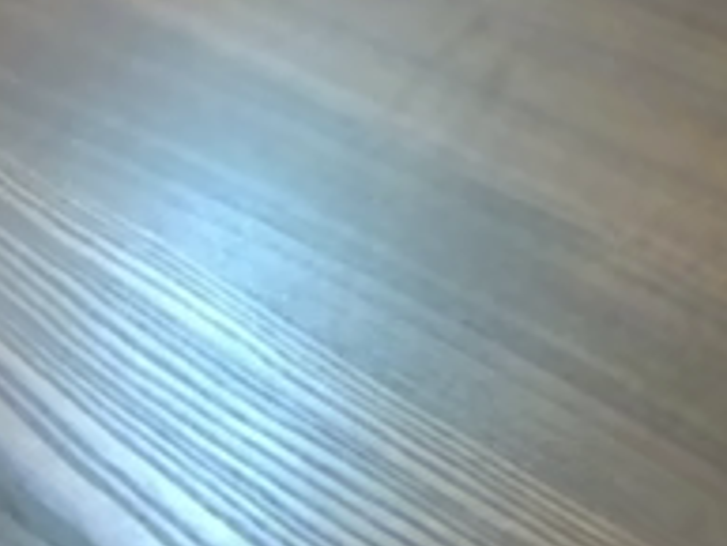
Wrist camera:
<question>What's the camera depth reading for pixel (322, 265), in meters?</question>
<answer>0.659 m</answer>
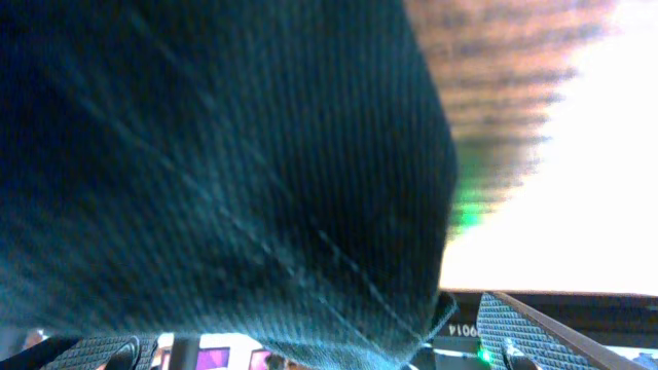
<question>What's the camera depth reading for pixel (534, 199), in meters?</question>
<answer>0.067 m</answer>
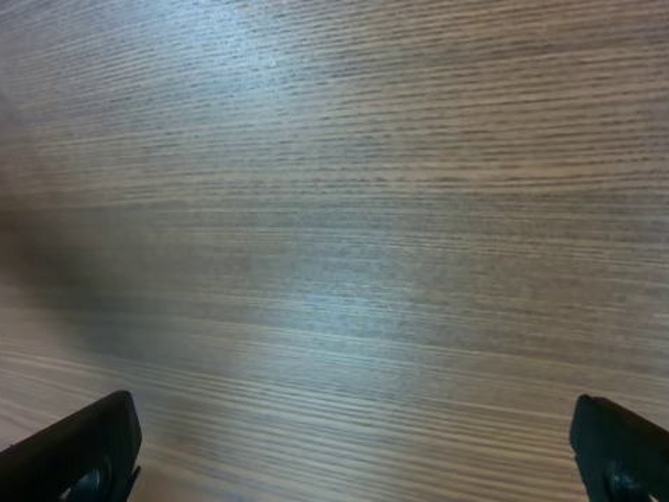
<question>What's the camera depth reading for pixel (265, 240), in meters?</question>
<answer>0.244 m</answer>
